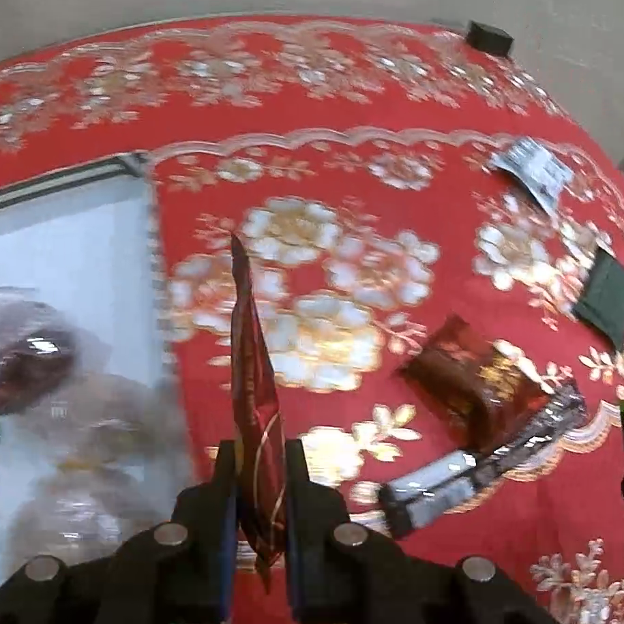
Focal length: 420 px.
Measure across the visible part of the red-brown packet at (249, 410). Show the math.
Real size ≈ 1.2 cm
Edge pixels: (233, 411), (278, 409)
Size in pixels = √((278 − 233)² + (411 − 409)²) = 45 px
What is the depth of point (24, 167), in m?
0.276
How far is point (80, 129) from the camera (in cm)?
29.7
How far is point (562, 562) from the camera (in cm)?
15.6
